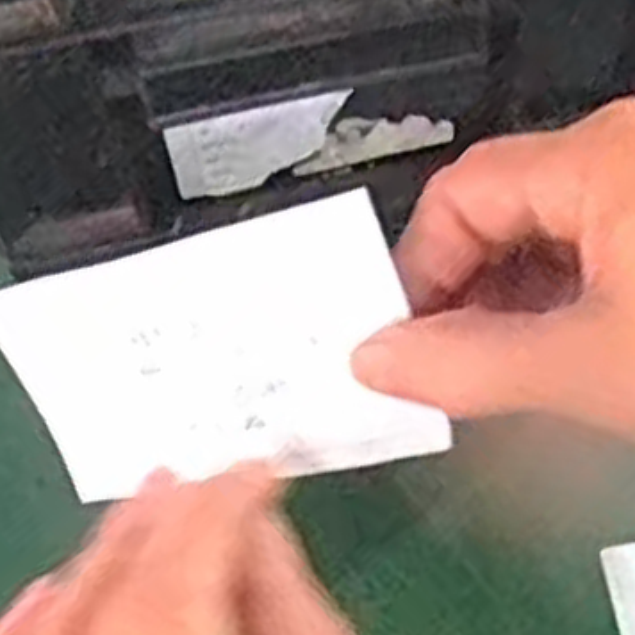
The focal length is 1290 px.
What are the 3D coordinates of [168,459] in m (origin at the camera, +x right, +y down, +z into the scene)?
(-0.035, 0.033, 0.309)

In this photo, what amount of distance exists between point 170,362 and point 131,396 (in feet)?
0.051

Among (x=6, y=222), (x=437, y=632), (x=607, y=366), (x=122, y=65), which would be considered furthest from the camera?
(x=437, y=632)

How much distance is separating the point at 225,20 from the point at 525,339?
0.577 feet

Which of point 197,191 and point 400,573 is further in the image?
point 400,573

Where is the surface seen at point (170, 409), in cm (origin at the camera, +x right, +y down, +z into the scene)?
(-3.4, 2.1, 30.5)

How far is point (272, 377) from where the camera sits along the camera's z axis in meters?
0.289

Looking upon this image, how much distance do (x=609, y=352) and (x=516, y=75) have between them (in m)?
0.213

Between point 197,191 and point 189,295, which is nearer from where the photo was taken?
point 189,295

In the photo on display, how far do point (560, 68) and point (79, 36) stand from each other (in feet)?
0.529

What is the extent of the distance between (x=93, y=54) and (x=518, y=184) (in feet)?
0.563

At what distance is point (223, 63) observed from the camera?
0.389m

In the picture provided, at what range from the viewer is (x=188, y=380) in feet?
0.984

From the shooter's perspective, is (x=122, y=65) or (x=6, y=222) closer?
(x=122, y=65)

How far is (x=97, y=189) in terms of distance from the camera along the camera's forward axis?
1.454 feet

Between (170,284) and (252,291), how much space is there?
2.0cm

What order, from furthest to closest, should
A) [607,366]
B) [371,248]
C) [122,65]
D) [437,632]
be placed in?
[437,632]
[122,65]
[371,248]
[607,366]

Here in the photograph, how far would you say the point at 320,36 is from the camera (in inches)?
15.38

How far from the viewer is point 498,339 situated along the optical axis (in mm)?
250

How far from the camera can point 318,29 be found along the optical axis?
0.388 m

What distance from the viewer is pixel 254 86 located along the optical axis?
39.7cm

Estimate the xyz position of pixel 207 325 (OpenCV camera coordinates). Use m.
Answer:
(-0.025, 0.002, 0.292)

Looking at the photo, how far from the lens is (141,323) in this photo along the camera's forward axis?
0.980 ft
